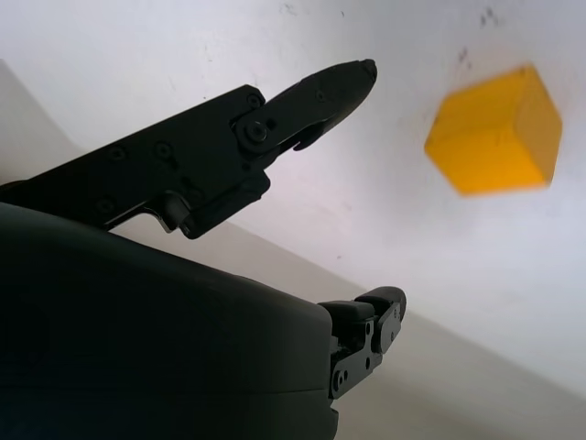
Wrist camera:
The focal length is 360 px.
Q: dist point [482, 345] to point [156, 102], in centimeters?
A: Looks like 64.0 centimeters.
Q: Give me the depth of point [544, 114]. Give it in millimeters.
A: Roughly 193 millimeters from the viewpoint.
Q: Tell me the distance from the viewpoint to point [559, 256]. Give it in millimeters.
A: 316 millimeters.
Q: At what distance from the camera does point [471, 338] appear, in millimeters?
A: The camera is 624 millimeters from point [471, 338].
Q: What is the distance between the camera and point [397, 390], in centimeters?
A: About 90.9 centimeters from the camera.
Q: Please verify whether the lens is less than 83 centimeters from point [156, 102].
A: Yes
